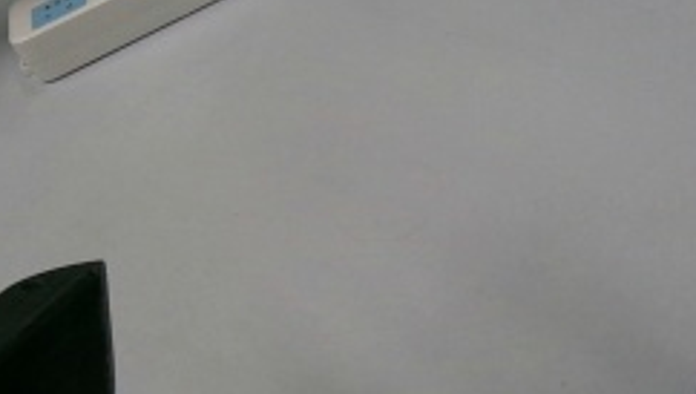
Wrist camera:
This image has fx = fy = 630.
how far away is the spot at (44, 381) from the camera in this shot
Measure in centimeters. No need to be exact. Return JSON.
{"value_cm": 7}
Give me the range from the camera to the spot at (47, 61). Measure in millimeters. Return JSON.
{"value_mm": 355}
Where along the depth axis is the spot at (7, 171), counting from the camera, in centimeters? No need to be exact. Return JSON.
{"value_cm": 31}
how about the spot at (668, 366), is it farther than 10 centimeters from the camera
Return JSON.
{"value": true}
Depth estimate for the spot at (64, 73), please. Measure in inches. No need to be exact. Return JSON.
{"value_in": 14}
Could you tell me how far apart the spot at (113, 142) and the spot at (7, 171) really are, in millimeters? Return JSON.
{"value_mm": 62}
